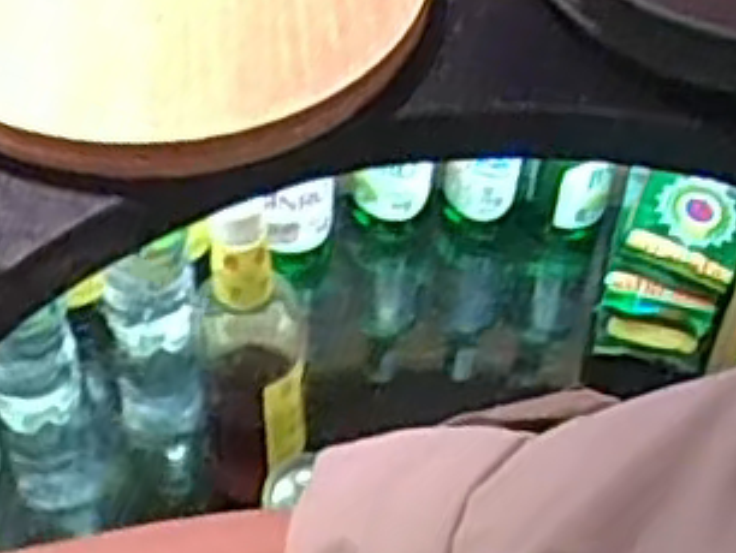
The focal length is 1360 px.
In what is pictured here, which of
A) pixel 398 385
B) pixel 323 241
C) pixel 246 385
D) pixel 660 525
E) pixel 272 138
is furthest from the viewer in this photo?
pixel 398 385

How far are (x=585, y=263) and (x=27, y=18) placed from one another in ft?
1.694

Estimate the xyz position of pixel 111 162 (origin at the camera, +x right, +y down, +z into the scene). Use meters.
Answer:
(-0.116, -0.052, 0.623)

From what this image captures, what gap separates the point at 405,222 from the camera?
0.994 meters

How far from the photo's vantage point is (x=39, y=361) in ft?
2.865

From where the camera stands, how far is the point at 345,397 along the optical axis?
117.5cm

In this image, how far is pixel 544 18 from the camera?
2.182 feet

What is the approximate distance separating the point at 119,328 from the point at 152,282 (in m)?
0.044

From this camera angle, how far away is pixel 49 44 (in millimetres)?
628

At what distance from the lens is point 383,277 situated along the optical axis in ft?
3.387

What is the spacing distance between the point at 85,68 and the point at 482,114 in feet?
0.634

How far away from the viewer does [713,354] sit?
35.23 inches

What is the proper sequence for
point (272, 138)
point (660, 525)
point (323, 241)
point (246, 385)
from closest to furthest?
1. point (660, 525)
2. point (272, 138)
3. point (246, 385)
4. point (323, 241)

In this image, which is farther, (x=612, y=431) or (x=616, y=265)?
(x=616, y=265)

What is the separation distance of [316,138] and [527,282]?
418mm

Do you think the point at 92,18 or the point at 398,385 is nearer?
the point at 92,18

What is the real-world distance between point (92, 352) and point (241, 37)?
35.3 centimetres

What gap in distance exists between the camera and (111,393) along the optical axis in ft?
3.136

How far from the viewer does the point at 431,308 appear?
1.057m

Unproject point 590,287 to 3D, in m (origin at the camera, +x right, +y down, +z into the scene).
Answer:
(0.171, 0.008, 1.043)

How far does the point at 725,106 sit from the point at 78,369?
476 millimetres

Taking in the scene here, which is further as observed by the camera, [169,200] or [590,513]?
[169,200]

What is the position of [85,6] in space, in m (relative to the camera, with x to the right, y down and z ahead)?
(-0.134, -0.128, 0.647)
